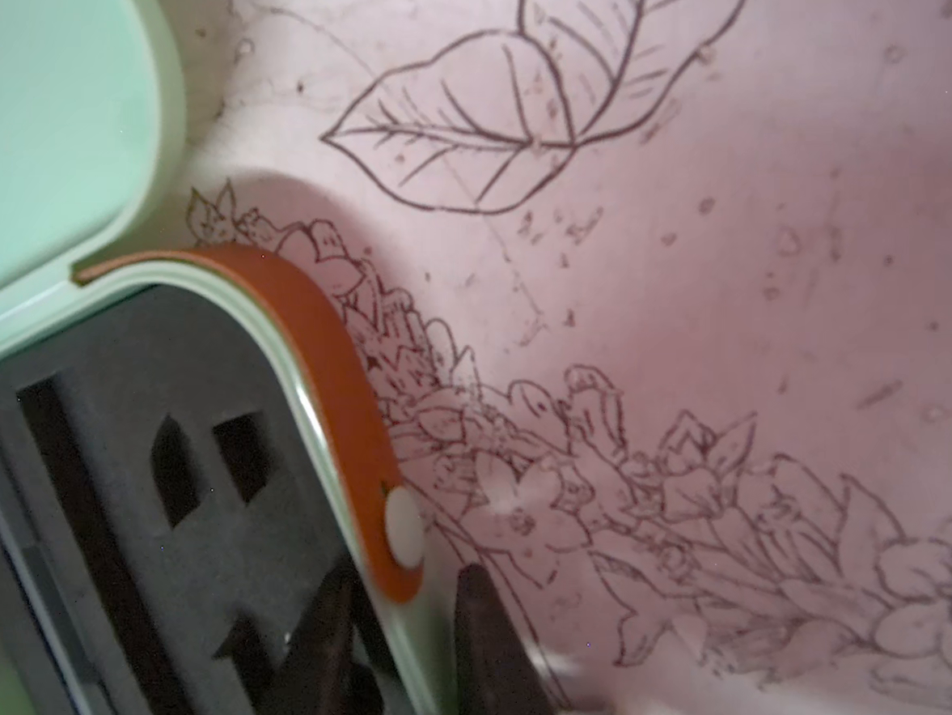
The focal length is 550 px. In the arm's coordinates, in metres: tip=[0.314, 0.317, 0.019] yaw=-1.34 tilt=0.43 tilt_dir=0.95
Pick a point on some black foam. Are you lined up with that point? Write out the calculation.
Black foam: pixel (139, 510)
Going straight down, the gripper lands at: (408, 600)
Error right in the image ≈ -0.050 m
Error up in the image ≈ 0.011 m
Image right, in the arm's axes = (cos(yaw), sin(yaw)) = (cos(-1.34), sin(-1.34)) = (0.229, -0.973)
Image up, in the arm's axes = (-sin(yaw), cos(yaw)) = (0.973, 0.229)
Move = error right × image right + error up × image up = -0.050 × (0.229, -0.973) + 0.011 × (0.973, 0.229) = (-0.001, 0.051) m
New position = tip + move = (0.314, 0.317) + (-0.001, 0.051) = (0.313, 0.368) m
Length of the move = √((-0.001)² + 0.051²) = 0.051 m
Lined up (within 0.02 m)? 0.051 ≥ 0.02, so no
